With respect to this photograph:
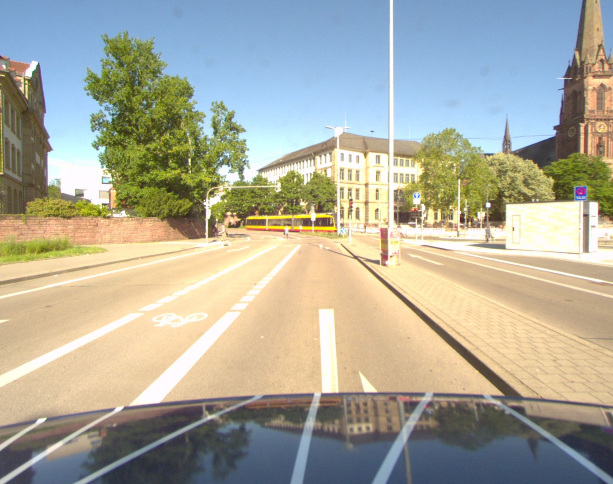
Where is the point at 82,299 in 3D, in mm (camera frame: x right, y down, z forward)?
(-5465, 1389, 8365)

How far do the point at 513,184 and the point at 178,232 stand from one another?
62.5 meters

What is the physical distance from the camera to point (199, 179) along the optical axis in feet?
106

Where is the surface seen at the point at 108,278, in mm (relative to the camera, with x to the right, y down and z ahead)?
(-6817, 1230, 11714)

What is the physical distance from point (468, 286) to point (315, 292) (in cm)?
406

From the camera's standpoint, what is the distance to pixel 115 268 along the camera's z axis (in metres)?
14.5

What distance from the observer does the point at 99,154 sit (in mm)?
34592

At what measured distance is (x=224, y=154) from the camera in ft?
124

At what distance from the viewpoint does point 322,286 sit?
29.6 feet

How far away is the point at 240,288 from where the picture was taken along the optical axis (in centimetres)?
914

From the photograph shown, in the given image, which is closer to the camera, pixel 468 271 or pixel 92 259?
pixel 468 271

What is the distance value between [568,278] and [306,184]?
62.2 meters

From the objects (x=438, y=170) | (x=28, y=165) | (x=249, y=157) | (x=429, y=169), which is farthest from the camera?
(x=429, y=169)

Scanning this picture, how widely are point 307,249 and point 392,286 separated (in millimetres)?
14166

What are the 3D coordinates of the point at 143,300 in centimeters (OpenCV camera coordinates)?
(-383, 137, 801)

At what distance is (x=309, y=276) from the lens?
35.9ft

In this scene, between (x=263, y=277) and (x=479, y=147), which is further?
(x=479, y=147)

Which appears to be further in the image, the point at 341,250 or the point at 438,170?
the point at 438,170

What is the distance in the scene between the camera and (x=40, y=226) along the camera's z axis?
23.5m

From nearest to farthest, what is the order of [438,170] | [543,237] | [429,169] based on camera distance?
1. [543,237]
2. [438,170]
3. [429,169]

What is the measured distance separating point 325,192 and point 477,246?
45.1 meters

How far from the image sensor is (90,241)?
1022 inches

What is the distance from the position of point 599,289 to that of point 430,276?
421 centimetres
